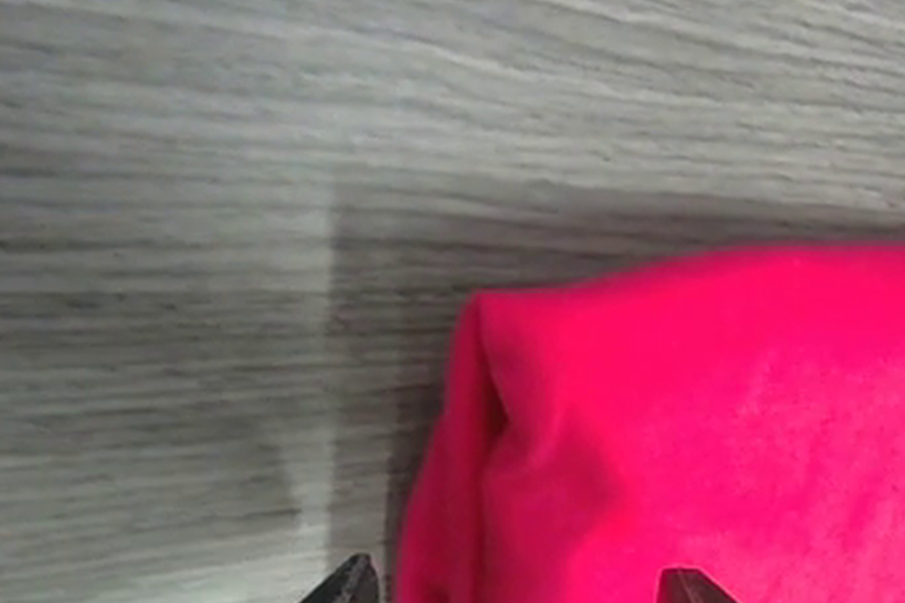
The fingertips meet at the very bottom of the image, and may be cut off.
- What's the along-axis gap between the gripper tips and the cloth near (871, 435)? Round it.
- roughly 5 cm
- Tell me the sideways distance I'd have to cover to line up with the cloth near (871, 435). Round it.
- right by 7 cm
